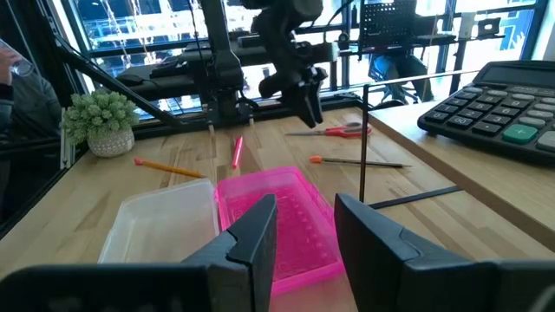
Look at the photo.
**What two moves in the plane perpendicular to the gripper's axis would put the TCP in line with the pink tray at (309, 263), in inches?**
right 0.8 in and down 6.8 in

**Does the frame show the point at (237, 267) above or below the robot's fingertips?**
below

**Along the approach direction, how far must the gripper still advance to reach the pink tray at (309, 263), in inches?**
about 6.4 in

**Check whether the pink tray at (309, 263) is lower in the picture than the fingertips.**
yes

